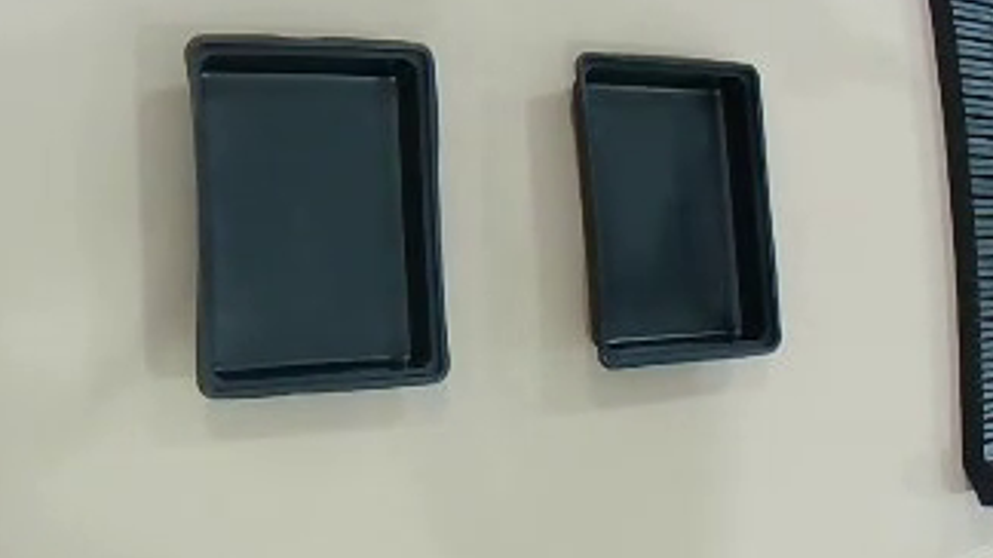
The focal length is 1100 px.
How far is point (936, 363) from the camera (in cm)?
78.6
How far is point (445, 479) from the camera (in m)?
0.644
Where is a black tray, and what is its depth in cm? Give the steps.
Position in the image: (314, 127)
Opposite edges: (202, 218), (437, 210)
Size in pixels = sqrt((437 - 202)^2 + (218 - 210)^2) = 235 px
Physical size ≈ 13.0 cm
Depth = focal length * physical size / size in pixels = 1100 * 13.0 / 235 = 60.9 cm
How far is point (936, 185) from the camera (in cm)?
77.8
